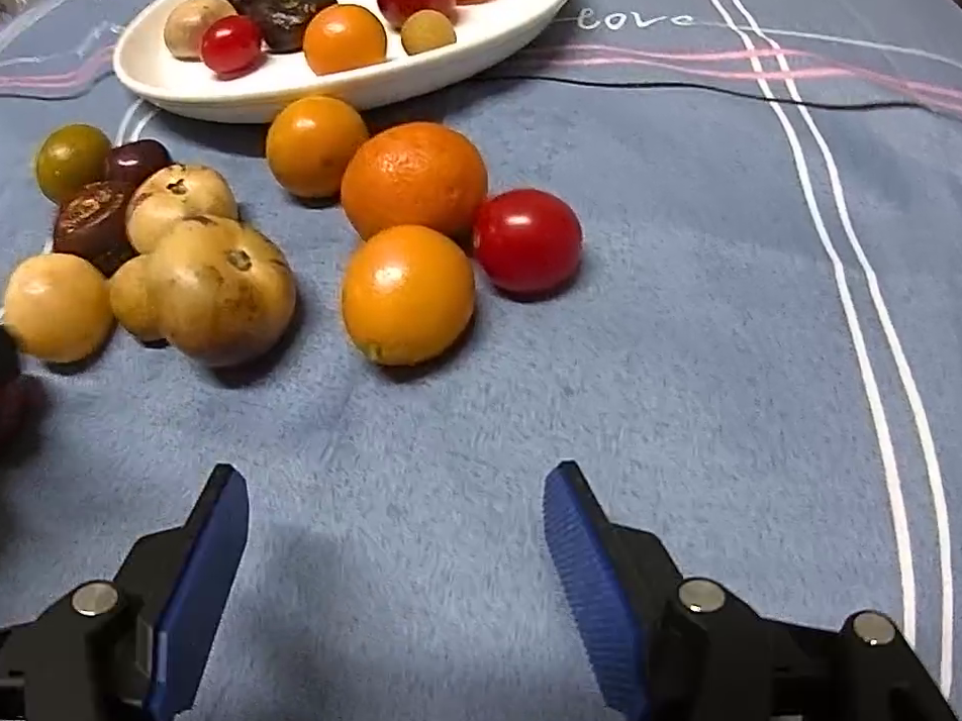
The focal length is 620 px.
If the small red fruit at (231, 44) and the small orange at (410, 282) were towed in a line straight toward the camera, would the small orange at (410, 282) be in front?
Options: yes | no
yes
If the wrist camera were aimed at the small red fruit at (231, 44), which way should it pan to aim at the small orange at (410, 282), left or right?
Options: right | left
right
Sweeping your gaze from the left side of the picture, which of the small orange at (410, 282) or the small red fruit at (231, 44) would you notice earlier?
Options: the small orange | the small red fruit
the small red fruit
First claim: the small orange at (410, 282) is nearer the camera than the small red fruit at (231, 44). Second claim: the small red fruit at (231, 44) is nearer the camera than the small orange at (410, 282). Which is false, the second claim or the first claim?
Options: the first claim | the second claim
the second claim
